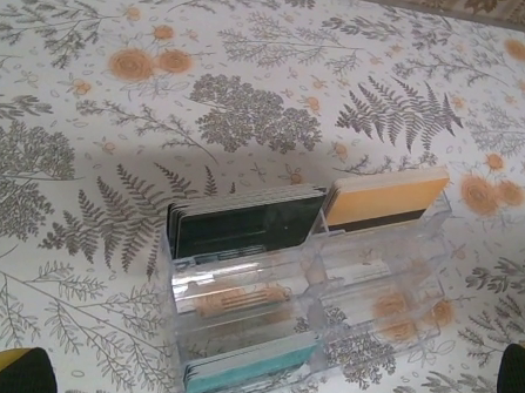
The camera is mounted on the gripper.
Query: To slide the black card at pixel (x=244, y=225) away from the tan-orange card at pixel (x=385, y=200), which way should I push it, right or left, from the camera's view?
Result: left
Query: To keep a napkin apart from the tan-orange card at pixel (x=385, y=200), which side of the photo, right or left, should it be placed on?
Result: left
